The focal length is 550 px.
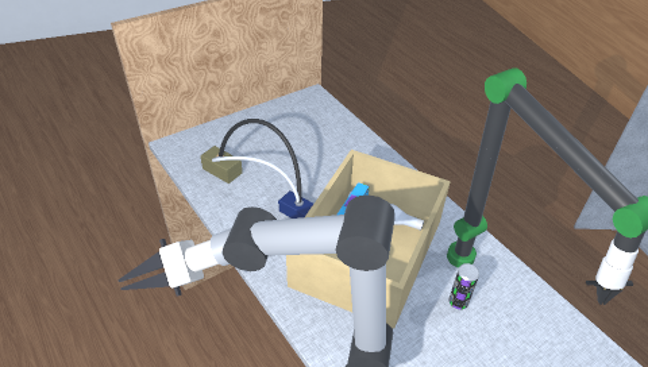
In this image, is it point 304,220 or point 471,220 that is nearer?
point 304,220

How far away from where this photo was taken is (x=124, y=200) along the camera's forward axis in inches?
109.88

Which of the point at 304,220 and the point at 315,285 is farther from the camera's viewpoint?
the point at 315,285

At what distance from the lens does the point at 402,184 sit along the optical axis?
155.9cm

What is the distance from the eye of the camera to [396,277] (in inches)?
57.42

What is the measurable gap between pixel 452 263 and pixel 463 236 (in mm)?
115

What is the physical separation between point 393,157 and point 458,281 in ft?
1.982

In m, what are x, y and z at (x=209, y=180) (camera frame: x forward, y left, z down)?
(1.720, 0.350, -0.009)

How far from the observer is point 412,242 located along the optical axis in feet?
5.082

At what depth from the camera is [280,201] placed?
1.594 m

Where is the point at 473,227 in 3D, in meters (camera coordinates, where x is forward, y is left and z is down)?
(1.386, -0.386, 0.114)

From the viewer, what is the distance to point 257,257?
1.017 metres

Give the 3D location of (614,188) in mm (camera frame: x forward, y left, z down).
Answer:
(986, -546, 9)

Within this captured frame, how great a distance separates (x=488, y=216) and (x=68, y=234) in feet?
6.679

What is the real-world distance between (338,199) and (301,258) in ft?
0.975

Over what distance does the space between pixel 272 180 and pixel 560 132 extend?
0.928m

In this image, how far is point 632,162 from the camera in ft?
7.838

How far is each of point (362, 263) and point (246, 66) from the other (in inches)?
46.63

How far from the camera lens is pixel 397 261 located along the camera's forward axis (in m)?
1.499

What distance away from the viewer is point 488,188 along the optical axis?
4.281 ft
